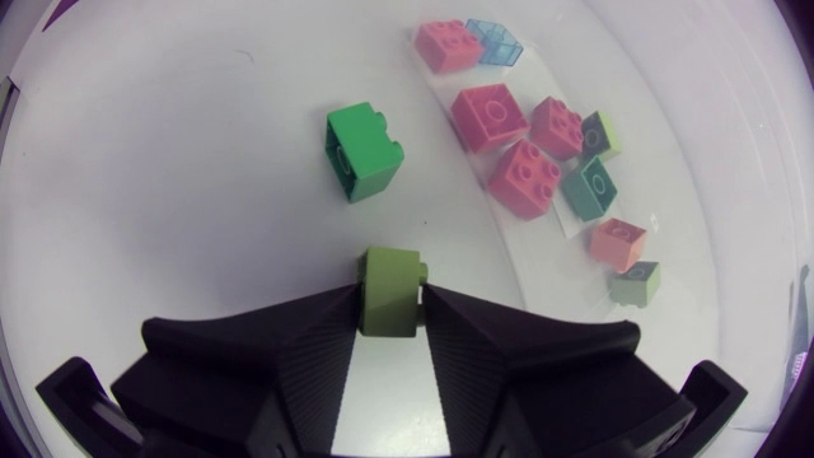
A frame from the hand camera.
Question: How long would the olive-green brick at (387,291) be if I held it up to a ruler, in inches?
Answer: 1.2 inches

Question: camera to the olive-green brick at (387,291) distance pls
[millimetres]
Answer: 95 millimetres

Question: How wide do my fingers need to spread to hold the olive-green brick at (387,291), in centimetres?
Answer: 1.9 centimetres

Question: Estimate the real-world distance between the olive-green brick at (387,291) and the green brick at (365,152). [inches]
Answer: 2.1 inches

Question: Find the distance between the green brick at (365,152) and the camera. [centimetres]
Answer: 10.8 centimetres

